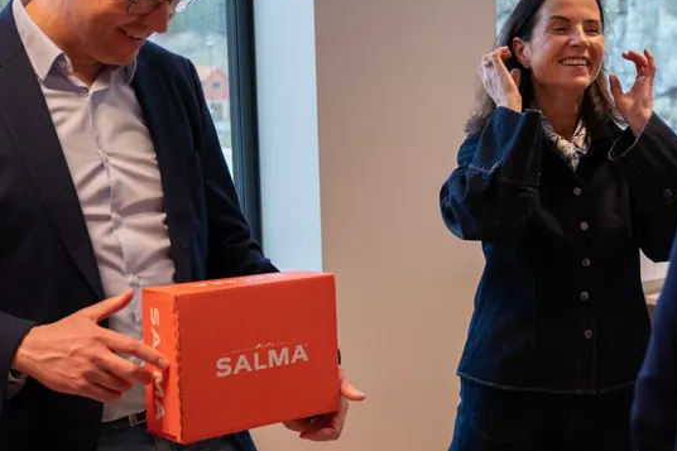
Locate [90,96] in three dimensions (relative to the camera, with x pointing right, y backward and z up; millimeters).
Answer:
(-339, -1593, 176)

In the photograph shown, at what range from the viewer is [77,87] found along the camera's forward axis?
5.22 feet

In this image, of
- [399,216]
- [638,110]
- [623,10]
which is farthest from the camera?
[623,10]

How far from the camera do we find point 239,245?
69.9 inches

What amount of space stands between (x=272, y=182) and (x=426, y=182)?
16.3 inches

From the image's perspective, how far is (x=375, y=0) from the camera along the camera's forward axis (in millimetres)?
2939

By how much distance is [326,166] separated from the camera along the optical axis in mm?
2899

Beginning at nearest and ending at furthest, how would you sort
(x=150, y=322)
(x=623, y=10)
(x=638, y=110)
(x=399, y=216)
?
(x=150, y=322) → (x=638, y=110) → (x=399, y=216) → (x=623, y=10)

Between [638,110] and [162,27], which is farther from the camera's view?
[638,110]

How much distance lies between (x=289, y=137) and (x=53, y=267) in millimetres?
1521

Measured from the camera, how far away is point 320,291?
1.56 m

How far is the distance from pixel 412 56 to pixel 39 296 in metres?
1.72

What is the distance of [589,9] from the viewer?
2.23m

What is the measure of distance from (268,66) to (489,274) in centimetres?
110

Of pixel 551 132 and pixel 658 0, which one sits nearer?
pixel 551 132

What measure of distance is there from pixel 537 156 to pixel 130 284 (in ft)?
2.77

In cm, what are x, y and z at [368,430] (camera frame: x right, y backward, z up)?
(8, -307, -55)

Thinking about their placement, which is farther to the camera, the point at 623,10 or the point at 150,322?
the point at 623,10

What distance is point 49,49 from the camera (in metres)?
1.56

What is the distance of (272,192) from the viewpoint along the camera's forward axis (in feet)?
10.1

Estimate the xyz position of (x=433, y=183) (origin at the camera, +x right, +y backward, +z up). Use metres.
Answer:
(0.26, -3.09, 0.11)

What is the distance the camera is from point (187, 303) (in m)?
1.43

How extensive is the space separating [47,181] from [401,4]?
65.3 inches
